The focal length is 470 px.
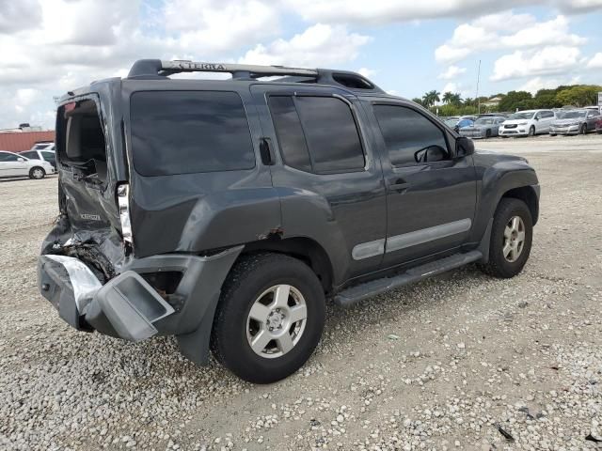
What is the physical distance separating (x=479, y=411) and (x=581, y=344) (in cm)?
121

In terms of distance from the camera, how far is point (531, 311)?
393 cm

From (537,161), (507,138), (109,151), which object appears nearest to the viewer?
(109,151)

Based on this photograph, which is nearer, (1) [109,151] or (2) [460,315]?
(1) [109,151]

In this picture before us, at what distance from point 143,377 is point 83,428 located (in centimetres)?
54

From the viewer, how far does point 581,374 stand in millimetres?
2988

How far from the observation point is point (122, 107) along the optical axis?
2.61 m

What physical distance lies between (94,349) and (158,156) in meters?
1.82

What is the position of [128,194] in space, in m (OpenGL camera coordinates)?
(-0.94, 0.17, -2.55)

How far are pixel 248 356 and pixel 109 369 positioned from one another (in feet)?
3.71

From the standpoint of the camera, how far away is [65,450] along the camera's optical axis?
2.53 m

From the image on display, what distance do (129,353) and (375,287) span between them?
1.92 metres

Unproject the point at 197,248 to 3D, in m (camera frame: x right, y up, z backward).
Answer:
(-0.58, -0.13, -2.63)

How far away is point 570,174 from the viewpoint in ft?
39.7

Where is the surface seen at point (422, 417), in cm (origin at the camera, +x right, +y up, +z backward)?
(69, -109, -267)

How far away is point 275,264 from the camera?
294 centimetres

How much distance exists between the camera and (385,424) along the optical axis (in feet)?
8.63

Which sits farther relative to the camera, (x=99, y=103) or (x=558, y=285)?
(x=558, y=285)

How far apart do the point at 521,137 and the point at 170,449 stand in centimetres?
2884

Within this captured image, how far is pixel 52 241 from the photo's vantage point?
3.82 metres

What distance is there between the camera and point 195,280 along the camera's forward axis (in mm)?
2623

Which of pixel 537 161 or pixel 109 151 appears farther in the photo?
pixel 537 161

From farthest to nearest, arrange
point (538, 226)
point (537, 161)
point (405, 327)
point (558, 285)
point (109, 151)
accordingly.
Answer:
point (537, 161), point (538, 226), point (558, 285), point (405, 327), point (109, 151)
